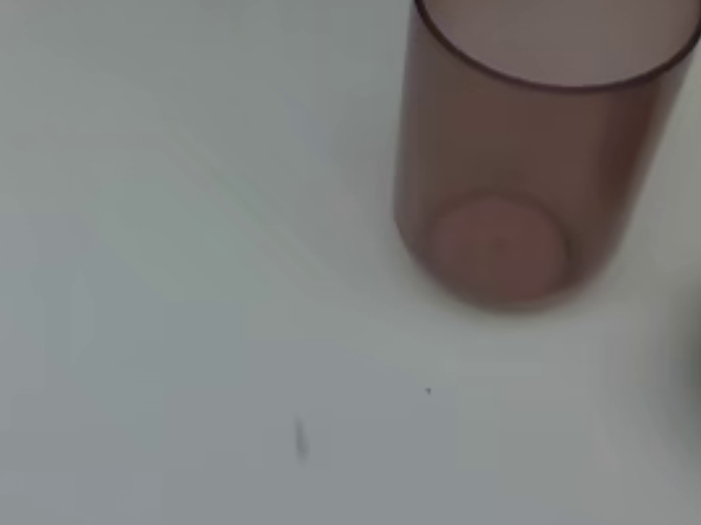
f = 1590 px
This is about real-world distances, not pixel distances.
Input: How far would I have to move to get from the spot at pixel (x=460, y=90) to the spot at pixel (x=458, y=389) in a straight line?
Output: 9.1 cm
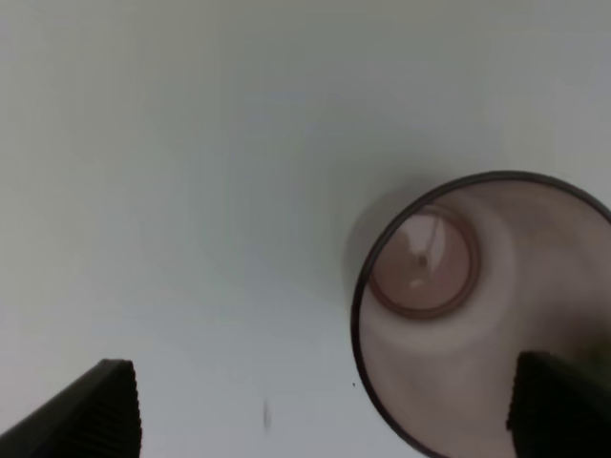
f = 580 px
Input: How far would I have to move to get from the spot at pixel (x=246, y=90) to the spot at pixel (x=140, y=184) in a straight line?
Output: 5.7 cm
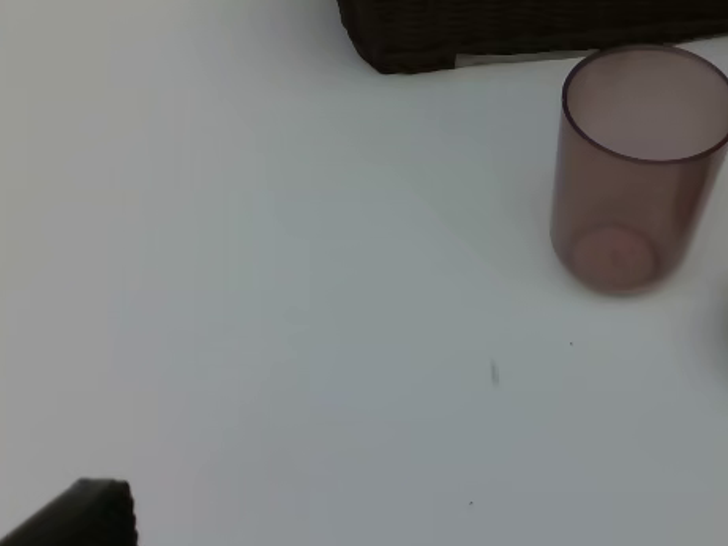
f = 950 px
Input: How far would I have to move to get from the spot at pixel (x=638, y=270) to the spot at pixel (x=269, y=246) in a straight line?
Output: 16.9 cm
